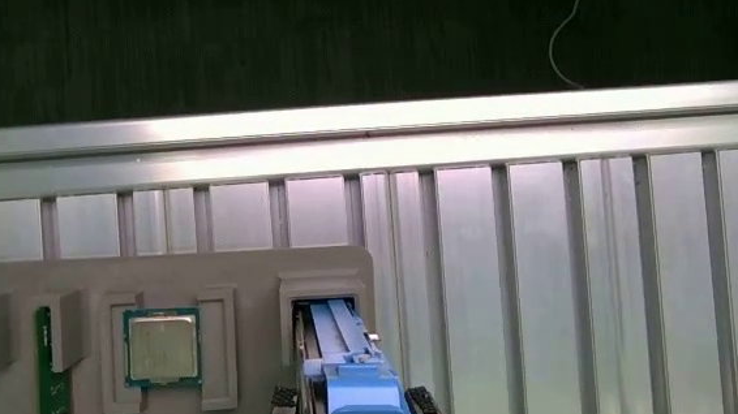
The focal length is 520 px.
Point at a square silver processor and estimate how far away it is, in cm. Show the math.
Pixel: (161, 346)
Endpoints: (160, 309), (163, 386)
Size in pixels = sqrt((163 - 160)**2 + (386 - 309)**2) = 77 px
Physical size ~ 3.7 cm
Depth = focal length * physical size / size in pixels = 520 * 3.7 / 77 = 25.0 cm
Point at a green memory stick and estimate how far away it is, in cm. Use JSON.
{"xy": [44, 405], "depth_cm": 23.2}
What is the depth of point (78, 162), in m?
0.267
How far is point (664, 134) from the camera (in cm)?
28.2
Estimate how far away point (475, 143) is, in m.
0.278
